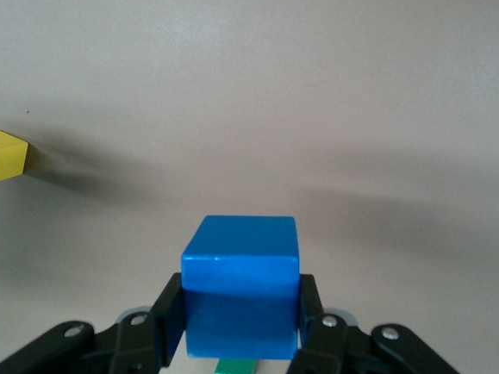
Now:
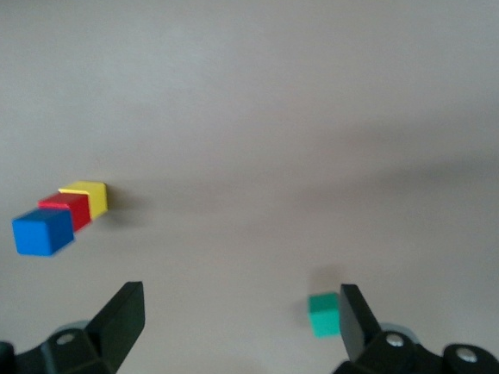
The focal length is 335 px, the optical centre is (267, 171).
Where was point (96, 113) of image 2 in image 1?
[41, 57]
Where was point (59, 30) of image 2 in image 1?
out of view
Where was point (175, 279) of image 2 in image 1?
[79, 277]
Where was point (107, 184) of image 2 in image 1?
[31, 145]
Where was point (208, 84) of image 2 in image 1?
[184, 70]
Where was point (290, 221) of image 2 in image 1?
hidden
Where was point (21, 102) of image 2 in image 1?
out of view
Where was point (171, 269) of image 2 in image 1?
[77, 264]
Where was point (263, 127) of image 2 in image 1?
[231, 143]
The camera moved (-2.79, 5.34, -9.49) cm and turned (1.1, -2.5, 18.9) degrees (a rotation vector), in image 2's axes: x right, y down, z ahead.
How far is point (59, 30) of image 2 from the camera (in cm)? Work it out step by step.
Match in image 1: out of view, so can't triangulate
Depth by eye ≈ 50.4 cm
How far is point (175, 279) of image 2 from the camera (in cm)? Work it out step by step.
Match in image 1: (79, 277)
Lens distortion: small
With the camera's turn undone = (79, 277) rotated by (-1.1, 2.5, -18.9) degrees = (141, 334)
Shift in y = 334 - 279 = 55 px
Pixels from centre = 334 - 171 = 163 px
Depth = (focal length × move down - pixels from centre × move ahead) / shift = (335 × 5.34 - 163 × (-9.49)) / 55 = (1788.9 - (-1546.87)) / 55 = 3335.77 / 55 = 60.7 cm
